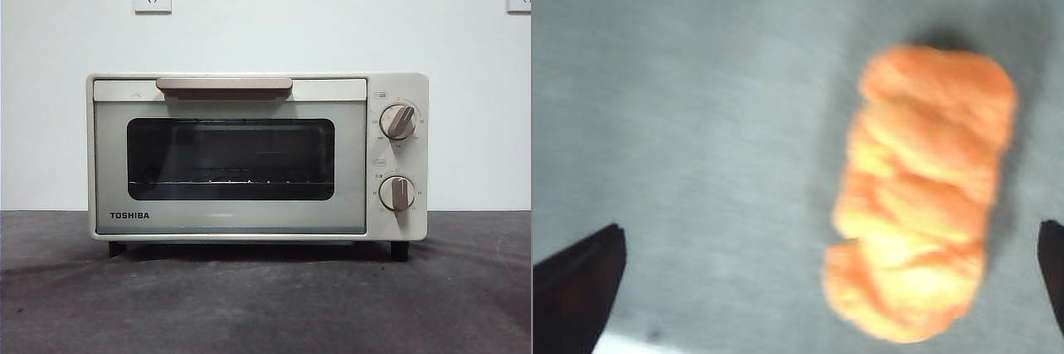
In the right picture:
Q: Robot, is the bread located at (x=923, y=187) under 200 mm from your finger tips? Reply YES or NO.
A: YES
